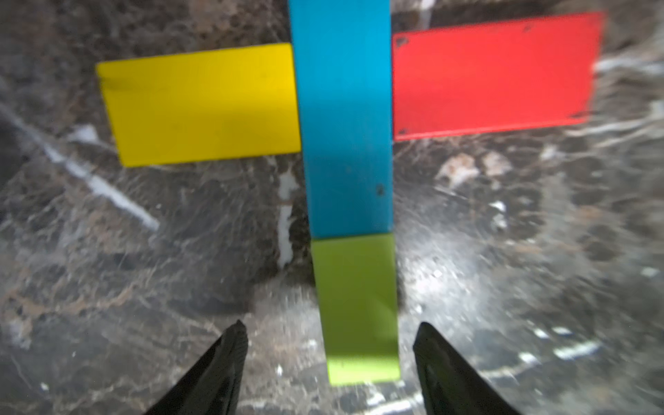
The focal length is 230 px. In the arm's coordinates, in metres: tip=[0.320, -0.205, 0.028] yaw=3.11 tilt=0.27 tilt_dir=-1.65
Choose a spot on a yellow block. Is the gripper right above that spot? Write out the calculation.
Yellow block: at (201, 103)
Spot straight below the gripper: (326, 333)
Gap right in the picture ≈ -0.039 m
Gap up in the picture ≈ 0.083 m
Picture right, in the arm's axes = (cos(yaw), sin(yaw)) = (cos(3.11), sin(3.11)) = (-1.000, 0.032)
Picture up, in the arm's axes = (-sin(yaw), cos(yaw)) = (-0.032, -1.000)
Move = gap right × picture right + gap up × picture up = -0.039 × (-1.000, 0.032) + 0.083 × (-0.032, -1.000) = (0.036, -0.084) m
Target = tip + move = (0.320, -0.205) + (0.036, -0.084) = (0.356, -0.289) m
Length of the move = √(0.036² + (-0.084)²) = 0.091 m
Lined up (within 0.02 m)? 0.091 ≥ 0.02, so no
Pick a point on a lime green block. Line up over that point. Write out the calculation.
Lime green block: at (355, 305)
Spot straight below the gripper: (326, 333)
Gap right in the picture ≈ 0.012 m
Gap up in the picture ≈ 0.014 m
Picture right, in the arm's axes = (cos(yaw), sin(yaw)) = (cos(3.11), sin(3.11)) = (-1.000, 0.032)
Picture up, in the arm's axes = (-sin(yaw), cos(yaw)) = (-0.032, -1.000)
Move = gap right × picture right + gap up × picture up = 0.012 × (-1.000, 0.032) + 0.014 × (-0.032, -1.000) = (-0.012, -0.014) m
Target = tip + move = (0.320, -0.205) + (-0.012, -0.014) = (0.308, -0.219) m
Length of the move = √((-0.012)² + (-0.014)²) = 0.018 m
Lined up already (within 0.02 m)? 0.018 < 0.02, so yes
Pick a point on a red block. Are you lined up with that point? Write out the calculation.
Red block: at (492, 76)
Spot straight below the gripper: (326, 333)
Gap right in the picture ≈ 0.051 m
Gap up in the picture ≈ 0.089 m
Picture right, in the arm's axes = (cos(yaw), sin(yaw)) = (cos(3.11), sin(3.11)) = (-1.000, 0.032)
Picture up, in the arm's axes = (-sin(yaw), cos(yaw)) = (-0.032, -1.000)
Move = gap right × picture right + gap up × picture up = 0.051 × (-1.000, 0.032) + 0.089 × (-0.032, -1.000) = (-0.054, -0.087) m
Target = tip + move = (0.320, -0.205) + (-0.054, -0.087) = (0.266, -0.292) m
Length of the move = √((-0.054)² + (-0.087)²) = 0.102 m
Lined up (within 0.02 m)? 0.102 ≥ 0.02, so no
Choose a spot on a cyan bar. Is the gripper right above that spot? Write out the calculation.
Cyan bar: at (341, 119)
Spot straight below the gripper: (326, 333)
Gap right in the picture ≈ 0.006 m
Gap up in the picture ≈ 0.077 m
Picture right, in the arm's axes = (cos(yaw), sin(yaw)) = (cos(3.11), sin(3.11)) = (-1.000, 0.032)
Picture up, in the arm's axes = (-sin(yaw), cos(yaw)) = (-0.032, -1.000)
Move = gap right × picture right + gap up × picture up = 0.006 × (-1.000, 0.032) + 0.077 × (-0.032, -1.000) = (-0.008, -0.077) m
Target = tip + move = (0.320, -0.205) + (-0.008, -0.077) = (0.312, -0.282) m
Length of the move = √((-0.008)² + (-0.077)²) = 0.077 m
Lined up (within 0.02 m)? 0.077 ≥ 0.02, so no
